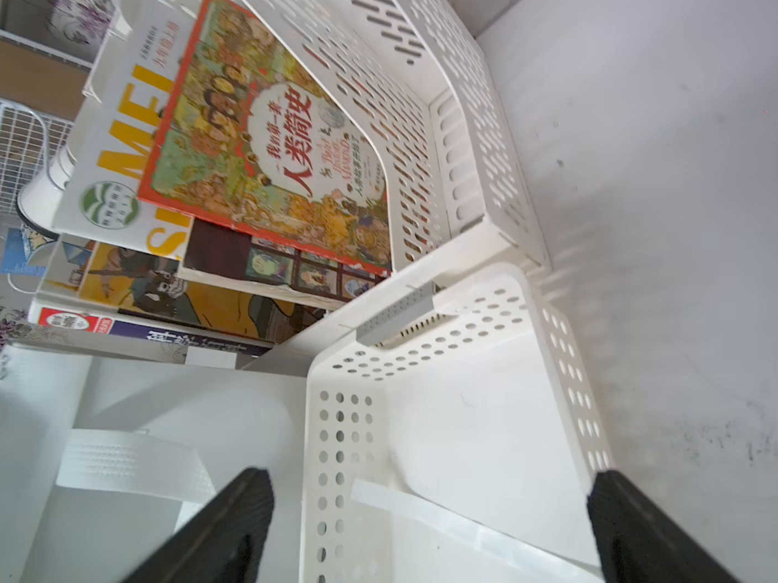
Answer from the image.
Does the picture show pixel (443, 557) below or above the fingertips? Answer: Below
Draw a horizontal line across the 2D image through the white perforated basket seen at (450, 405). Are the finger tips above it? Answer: Nope
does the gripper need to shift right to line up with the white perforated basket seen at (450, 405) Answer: Yep
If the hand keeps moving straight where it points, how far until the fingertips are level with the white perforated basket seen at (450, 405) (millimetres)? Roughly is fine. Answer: 168 millimetres
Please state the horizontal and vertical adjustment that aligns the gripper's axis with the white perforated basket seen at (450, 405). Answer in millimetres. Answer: 21 millimetres right, then 136 millimetres down
